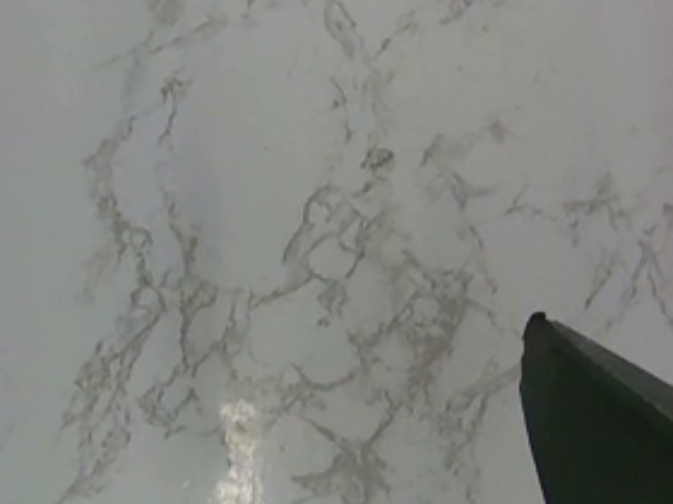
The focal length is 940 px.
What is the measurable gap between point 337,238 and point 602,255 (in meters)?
0.106

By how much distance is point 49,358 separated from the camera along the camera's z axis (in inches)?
12.29

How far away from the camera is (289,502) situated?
329 mm

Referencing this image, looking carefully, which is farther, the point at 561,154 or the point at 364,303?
the point at 561,154

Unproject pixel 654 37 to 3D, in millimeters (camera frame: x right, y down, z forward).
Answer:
(129, -88, 389)

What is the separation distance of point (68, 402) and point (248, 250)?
0.081 metres

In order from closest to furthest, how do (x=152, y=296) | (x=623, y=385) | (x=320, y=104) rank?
(x=623, y=385)
(x=152, y=296)
(x=320, y=104)

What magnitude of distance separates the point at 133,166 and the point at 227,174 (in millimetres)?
33

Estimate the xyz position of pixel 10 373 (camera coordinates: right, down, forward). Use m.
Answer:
(-0.109, 0.041, 0.308)

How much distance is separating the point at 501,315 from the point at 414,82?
0.093 m

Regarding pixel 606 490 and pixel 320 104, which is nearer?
pixel 606 490

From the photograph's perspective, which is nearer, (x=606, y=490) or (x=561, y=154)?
(x=606, y=490)

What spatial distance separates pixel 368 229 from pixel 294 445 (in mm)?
82

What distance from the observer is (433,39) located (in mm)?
363

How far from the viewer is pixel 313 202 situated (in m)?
0.343

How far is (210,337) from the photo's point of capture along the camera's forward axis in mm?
327

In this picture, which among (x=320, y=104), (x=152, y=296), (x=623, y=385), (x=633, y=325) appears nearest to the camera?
(x=623, y=385)

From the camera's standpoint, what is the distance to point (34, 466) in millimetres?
307

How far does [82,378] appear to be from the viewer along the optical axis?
1.032 ft

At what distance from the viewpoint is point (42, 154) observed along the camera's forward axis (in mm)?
319

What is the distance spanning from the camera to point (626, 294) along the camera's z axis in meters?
0.372

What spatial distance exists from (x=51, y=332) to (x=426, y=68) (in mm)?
170

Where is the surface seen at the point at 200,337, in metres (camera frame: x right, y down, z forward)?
(-0.048, 0.030, 0.327)
